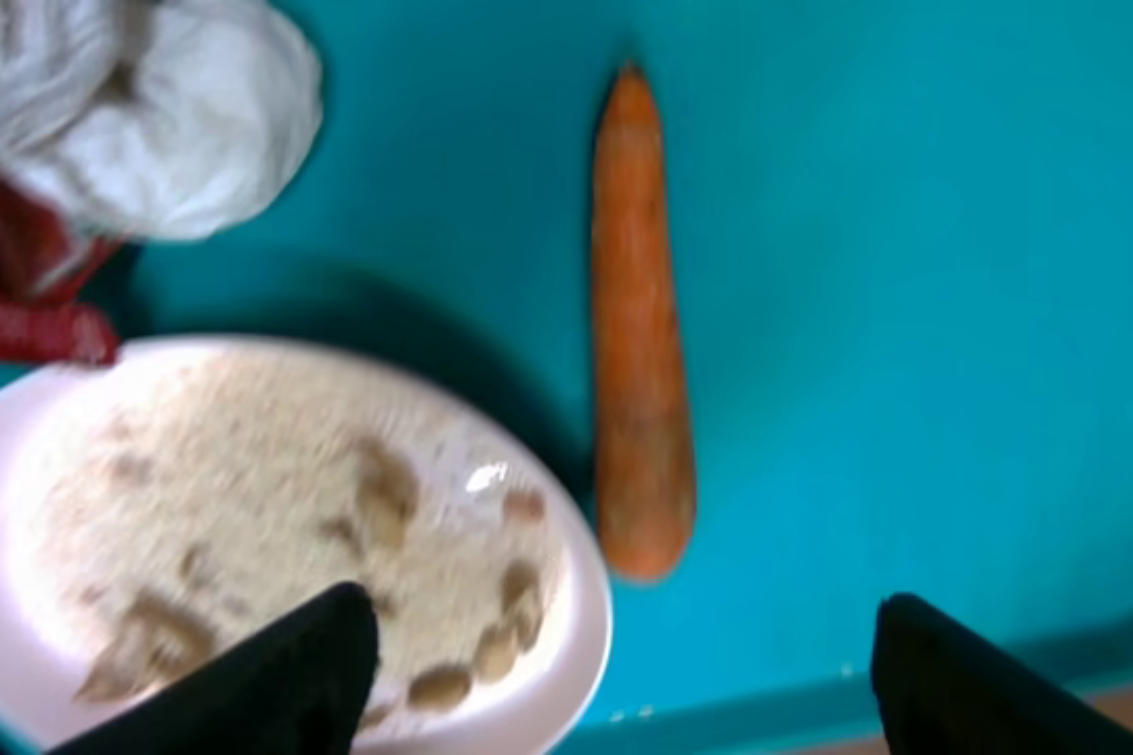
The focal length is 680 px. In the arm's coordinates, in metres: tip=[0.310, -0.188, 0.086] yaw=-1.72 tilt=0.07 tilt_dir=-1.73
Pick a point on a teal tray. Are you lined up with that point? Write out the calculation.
Teal tray: pixel (982, 202)
Where the gripper would land: (601, 370)
Offset right in the image ≈ 0.098 m
Offset up in the image ≈ 0.038 m
Image right, in the arm's axes = (cos(yaw), sin(yaw)) = (cos(-1.72), sin(-1.72)) = (-0.149, -0.989)
Image up, in the arm's axes = (-sin(yaw), cos(yaw)) = (0.989, -0.149)
Move = offset right * image right + offset up * image up = 0.098 * (-0.149, -0.989) + 0.038 * (0.989, -0.149) = (0.023, -0.103) m
Target = tip + move = (0.310, -0.188) + (0.023, -0.103) = (0.333, -0.291) m
Distance to move = sqrt(0.023^2 + (-0.103)^2) = 0.106 m
Lined up (within 0.02 m)? 0.106 >= 0.02, so no
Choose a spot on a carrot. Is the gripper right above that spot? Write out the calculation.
Carrot: pixel (647, 454)
Where the gripper would land: (601, 370)
Offset right in the image ≈ 0.011 m
Offset up in the image ≈ -0.021 m
Image right, in the arm's axes = (cos(yaw), sin(yaw)) = (cos(-1.72), sin(-1.72)) = (-0.149, -0.989)
Image up, in the arm's axes = (-sin(yaw), cos(yaw)) = (0.989, -0.149)
Move = offset right * image right + offset up * image up = 0.011 * (-0.149, -0.989) + (-0.021) * (0.989, -0.149) = (-0.022, -0.008) m
Target = tip + move = (0.310, -0.188) + (-0.022, -0.008) = (0.288, -0.196) m
Distance to move = sqrt((-0.022)^2 + (-0.008)^2) = 0.023 m
Lined up (within 0.02 m)? 0.023 >= 0.02, so no
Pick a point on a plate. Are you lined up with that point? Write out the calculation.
Plate: pixel (515, 720)
Where the gripper would land: (601, 370)
Offset right in the image ≈ -0.030 m
Offset up in the image ≈ -0.138 m
Image right, in the arm's axes = (cos(yaw), sin(yaw)) = (cos(-1.72), sin(-1.72)) = (-0.149, -0.989)
Image up, in the arm's axes = (-sin(yaw), cos(yaw)) = (0.989, -0.149)
Move = offset right * image right + offset up * image up = -0.030 * (-0.149, -0.989) + (-0.138) * (0.989, -0.149) = (-0.132, 0.050) m
Target = tip + move = (0.310, -0.188) + (-0.132, 0.050) = (0.178, -0.138) m
Distance to move = sqrt((-0.132)^2 + 0.050^2) = 0.141 m
Lined up (within 0.02 m)? 0.141 >= 0.02, so no
